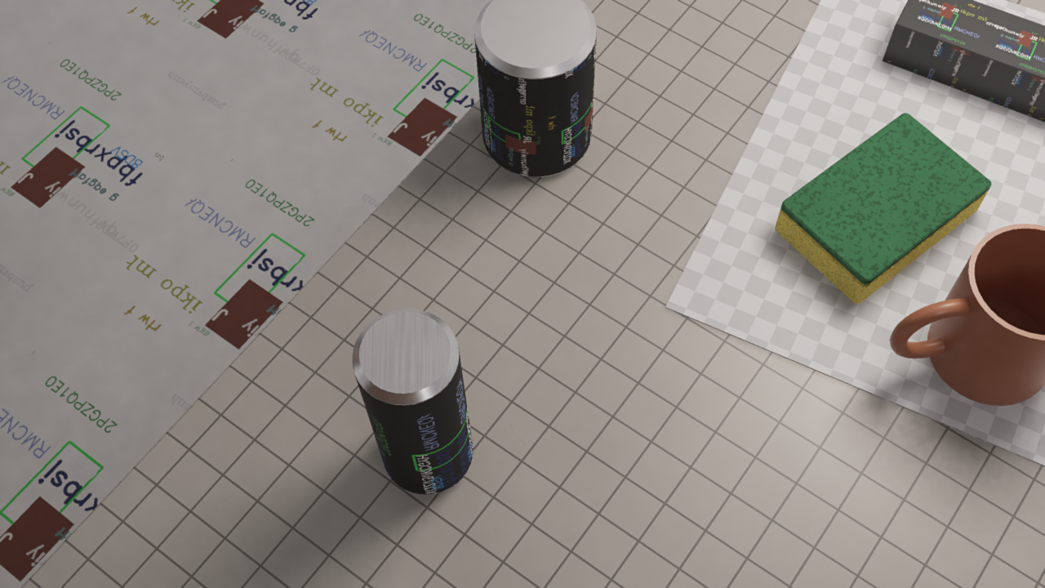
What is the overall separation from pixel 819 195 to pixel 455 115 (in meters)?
1.13

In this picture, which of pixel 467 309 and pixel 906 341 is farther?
pixel 467 309

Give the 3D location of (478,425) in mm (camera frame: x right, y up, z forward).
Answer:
(-26, -78, 722)

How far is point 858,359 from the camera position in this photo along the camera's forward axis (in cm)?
73.7

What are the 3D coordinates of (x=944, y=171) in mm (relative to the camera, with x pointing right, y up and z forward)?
(267, 78, 766)

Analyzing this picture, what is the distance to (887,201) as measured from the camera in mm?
756

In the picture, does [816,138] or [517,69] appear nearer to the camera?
[517,69]

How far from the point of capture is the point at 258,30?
6.320ft

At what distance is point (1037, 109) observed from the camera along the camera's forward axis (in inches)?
32.06

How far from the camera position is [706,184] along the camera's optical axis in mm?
803

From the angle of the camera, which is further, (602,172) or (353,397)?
(602,172)

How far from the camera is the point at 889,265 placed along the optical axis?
0.73m

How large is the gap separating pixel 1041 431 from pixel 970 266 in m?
0.12

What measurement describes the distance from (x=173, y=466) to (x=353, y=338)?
0.13 meters

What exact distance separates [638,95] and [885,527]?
0.34 meters

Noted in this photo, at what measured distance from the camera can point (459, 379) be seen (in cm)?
61.0

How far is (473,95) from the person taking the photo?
1.85 meters

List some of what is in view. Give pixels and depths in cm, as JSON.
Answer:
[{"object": "sponge", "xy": [881, 207], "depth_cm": 75.4}, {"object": "can", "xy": [535, 83], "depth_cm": 72.0}]
